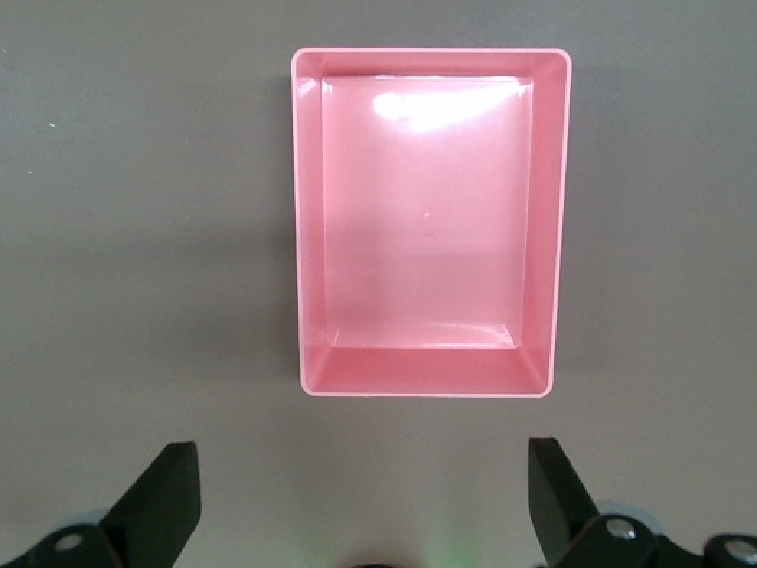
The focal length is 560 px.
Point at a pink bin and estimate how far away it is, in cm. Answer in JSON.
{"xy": [310, 222], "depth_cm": 55.3}
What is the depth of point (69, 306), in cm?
62.7
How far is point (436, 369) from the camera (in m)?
0.58
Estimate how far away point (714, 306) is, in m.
0.61
